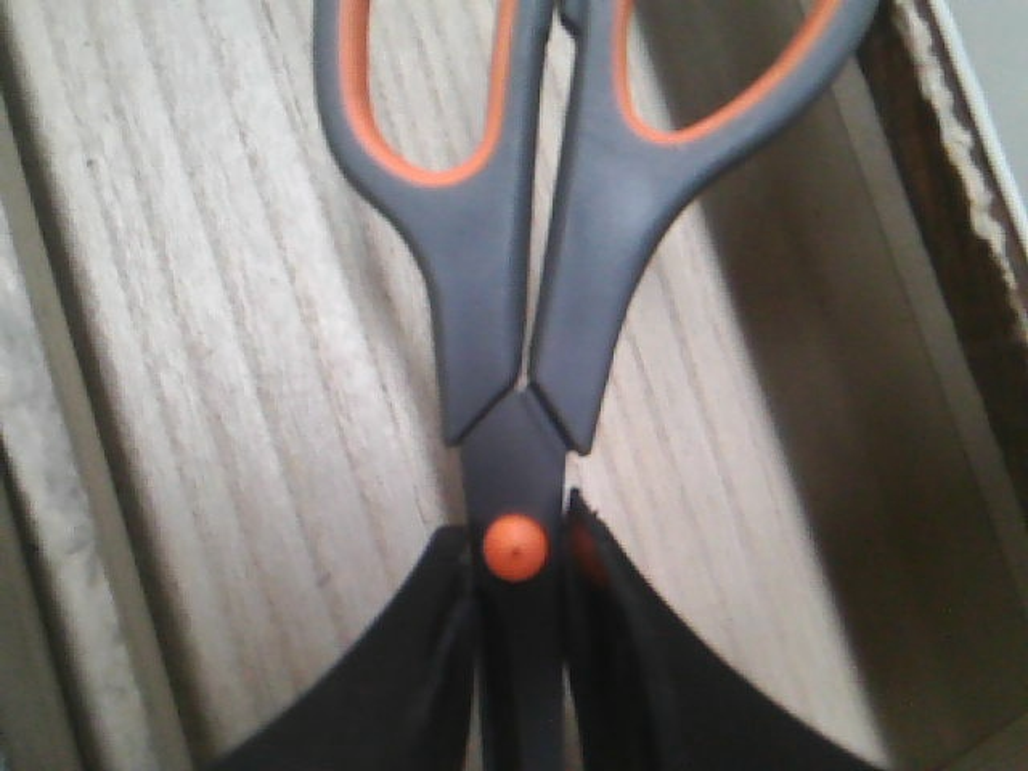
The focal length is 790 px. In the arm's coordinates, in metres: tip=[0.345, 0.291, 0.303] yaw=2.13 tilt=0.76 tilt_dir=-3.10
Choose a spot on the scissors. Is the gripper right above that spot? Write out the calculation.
Scissors: pixel (519, 598)
Where the gripper would land: (529, 583)
Offset right in the picture ≈ -0.003 m
Offset up in the picture ≈ -0.001 m
Picture right, in the arm's axes = (cos(yaw), sin(yaw)) = (cos(2.13), sin(2.13)) = (-0.531, 0.848)
Picture up, in the arm's axes = (-sin(yaw), cos(yaw)) = (-0.848, -0.531)
Move = offset right * picture right + offset up * picture up = -0.003 * (-0.531, 0.848) + (-0.001) * (-0.848, -0.531) = (0.002, -0.002) m
Target = tip + move = (0.345, 0.291) + (0.002, -0.002) = (0.347, 0.289) m
Distance to move = sqrt(0.002^2 + (-0.002)^2) = 0.003 m
Lined up (within 0.02 m)? 0.003 < 0.02, so yes
